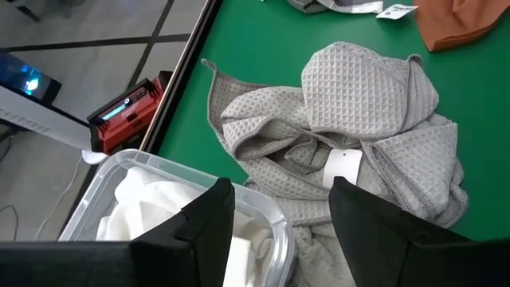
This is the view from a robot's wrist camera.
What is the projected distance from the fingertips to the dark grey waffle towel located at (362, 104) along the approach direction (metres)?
0.181 m in the pointing direction.
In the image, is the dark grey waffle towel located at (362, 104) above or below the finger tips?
In the image, the dark grey waffle towel located at (362, 104) is above the finger tips.
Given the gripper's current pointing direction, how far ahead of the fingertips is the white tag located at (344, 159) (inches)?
That'd be 6.4 in.
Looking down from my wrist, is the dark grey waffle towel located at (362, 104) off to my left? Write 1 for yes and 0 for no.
0
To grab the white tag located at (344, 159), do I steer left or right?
It's right for the white tag located at (344, 159).
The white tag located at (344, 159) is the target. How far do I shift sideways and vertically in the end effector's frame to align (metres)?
It's 0.084 m to the right and 0.054 m down.
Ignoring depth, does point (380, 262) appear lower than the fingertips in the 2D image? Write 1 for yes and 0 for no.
1.
